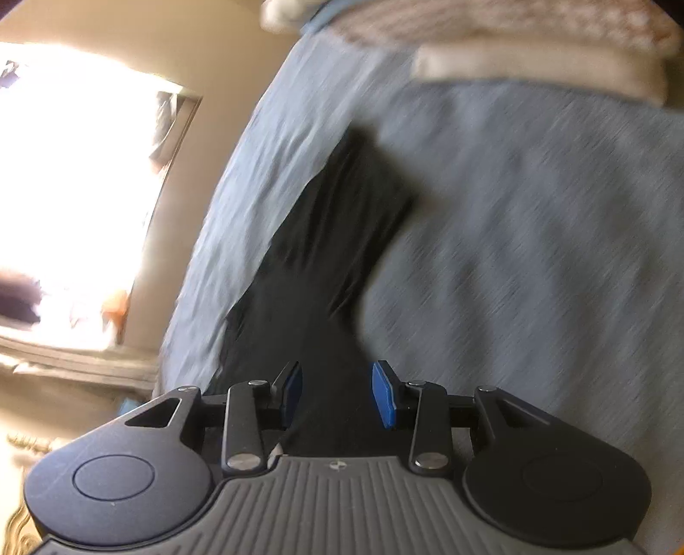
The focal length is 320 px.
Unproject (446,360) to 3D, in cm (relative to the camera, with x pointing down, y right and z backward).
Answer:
(4.3, 5.5, -15.6)

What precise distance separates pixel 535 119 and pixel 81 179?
7.620ft

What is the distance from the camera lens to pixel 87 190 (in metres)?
1.544

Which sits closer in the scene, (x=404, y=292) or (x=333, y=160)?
(x=404, y=292)

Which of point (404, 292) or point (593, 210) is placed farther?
point (404, 292)

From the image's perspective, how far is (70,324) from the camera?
150.0 centimetres

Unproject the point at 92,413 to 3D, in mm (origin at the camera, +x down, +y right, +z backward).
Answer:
(737, -1382, -1248)

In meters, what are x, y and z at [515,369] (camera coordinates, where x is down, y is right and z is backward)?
(0.041, 0.079, -0.126)

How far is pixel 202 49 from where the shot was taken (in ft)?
3.380

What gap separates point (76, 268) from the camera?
1.631 meters

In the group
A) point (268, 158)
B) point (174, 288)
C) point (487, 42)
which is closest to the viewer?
point (487, 42)

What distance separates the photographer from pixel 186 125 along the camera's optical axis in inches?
46.99

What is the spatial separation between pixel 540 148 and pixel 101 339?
2.062 metres

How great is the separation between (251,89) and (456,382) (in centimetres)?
145.2

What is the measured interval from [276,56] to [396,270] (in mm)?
1411

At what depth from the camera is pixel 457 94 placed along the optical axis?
0.189m

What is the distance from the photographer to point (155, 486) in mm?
40

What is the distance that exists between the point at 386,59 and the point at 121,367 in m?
1.782

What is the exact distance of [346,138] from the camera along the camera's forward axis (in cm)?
28.8

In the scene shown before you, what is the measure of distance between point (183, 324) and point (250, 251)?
0.390 metres

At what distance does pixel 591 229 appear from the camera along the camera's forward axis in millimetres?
109

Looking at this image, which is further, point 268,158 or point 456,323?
point 268,158

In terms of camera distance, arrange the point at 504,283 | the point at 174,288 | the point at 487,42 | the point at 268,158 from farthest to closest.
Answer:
the point at 174,288 > the point at 268,158 > the point at 487,42 > the point at 504,283
